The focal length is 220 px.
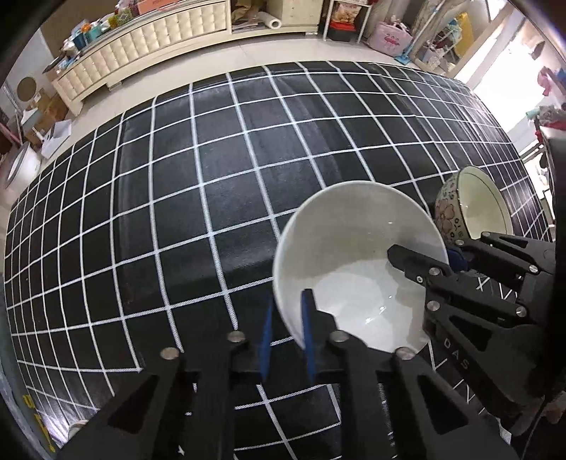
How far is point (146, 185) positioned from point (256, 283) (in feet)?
0.449

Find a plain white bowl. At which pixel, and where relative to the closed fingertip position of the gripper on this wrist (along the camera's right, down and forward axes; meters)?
(354, 262), offset (0.049, -0.017, 0.020)

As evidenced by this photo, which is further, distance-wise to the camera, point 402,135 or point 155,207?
point 402,135

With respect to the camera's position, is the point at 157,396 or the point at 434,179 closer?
the point at 157,396

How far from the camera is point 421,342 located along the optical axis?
0.338 feet

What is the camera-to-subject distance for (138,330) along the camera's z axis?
135 mm

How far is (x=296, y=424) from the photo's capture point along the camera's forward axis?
0.125 m

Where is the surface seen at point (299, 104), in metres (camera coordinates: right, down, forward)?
(0.014, -0.146, 0.205)

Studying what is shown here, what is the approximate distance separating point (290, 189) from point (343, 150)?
70mm

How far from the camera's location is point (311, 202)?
11.2 centimetres

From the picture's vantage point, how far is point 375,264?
5.90 inches

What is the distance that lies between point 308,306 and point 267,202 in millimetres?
98

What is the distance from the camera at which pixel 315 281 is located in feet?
0.472

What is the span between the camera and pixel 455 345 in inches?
2.43

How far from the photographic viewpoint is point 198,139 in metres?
0.184

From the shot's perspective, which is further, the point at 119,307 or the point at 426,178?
the point at 426,178

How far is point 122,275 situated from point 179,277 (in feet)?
0.194

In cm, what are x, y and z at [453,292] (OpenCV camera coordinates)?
(8.9, 2.9, 8.7)
